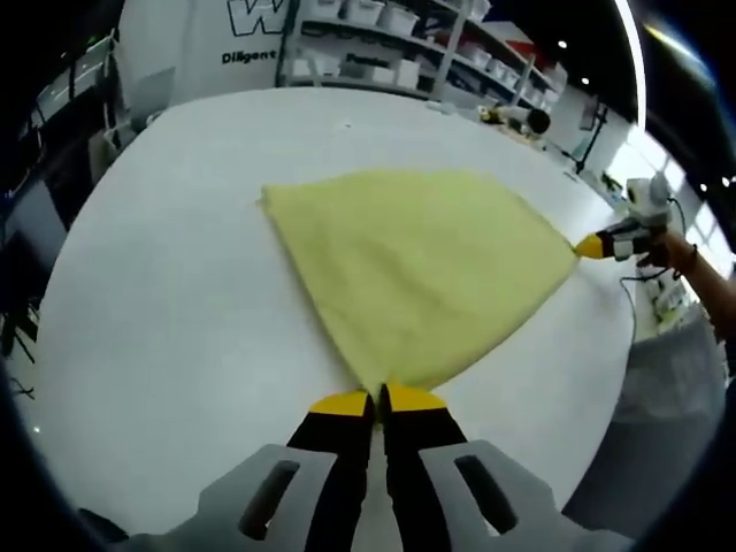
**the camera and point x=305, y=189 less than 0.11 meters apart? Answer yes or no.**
no

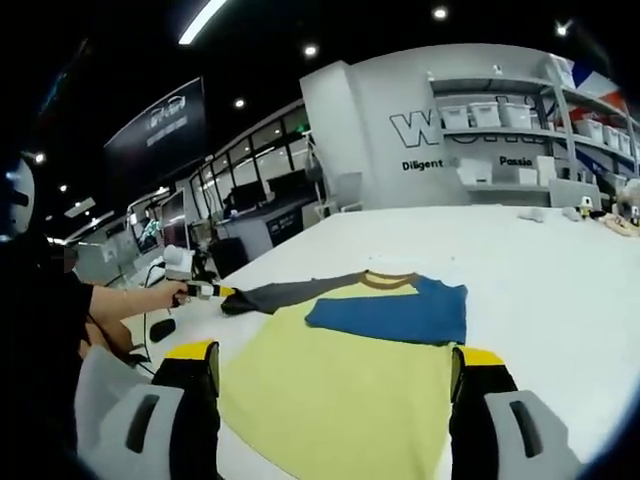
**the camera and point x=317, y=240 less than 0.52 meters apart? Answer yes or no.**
no

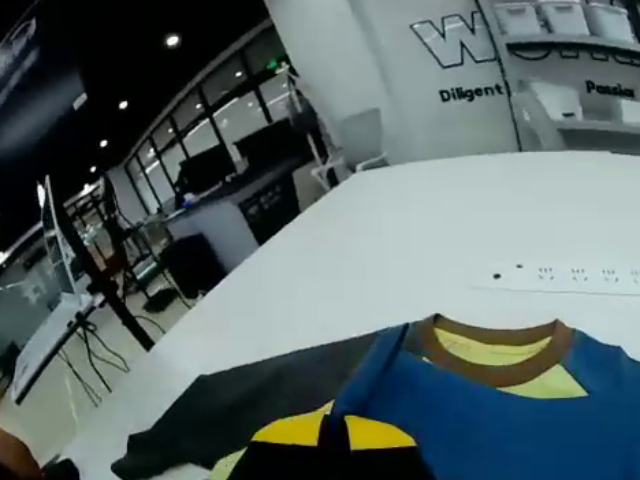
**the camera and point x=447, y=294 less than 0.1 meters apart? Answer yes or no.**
no

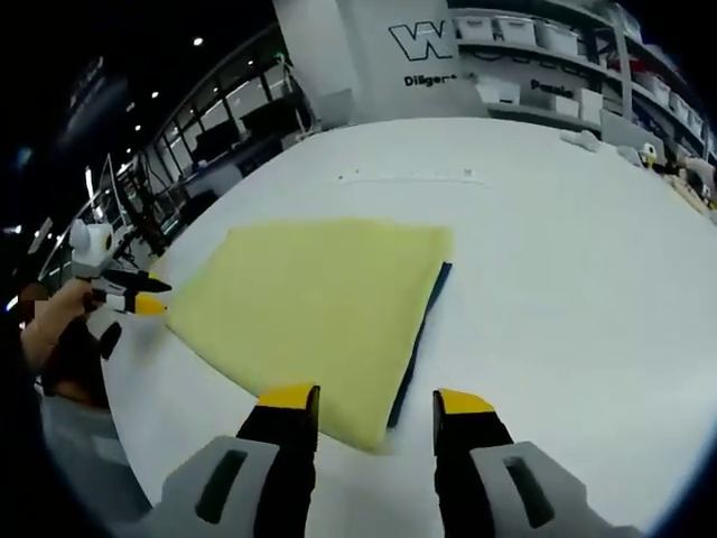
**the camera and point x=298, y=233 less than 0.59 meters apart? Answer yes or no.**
yes

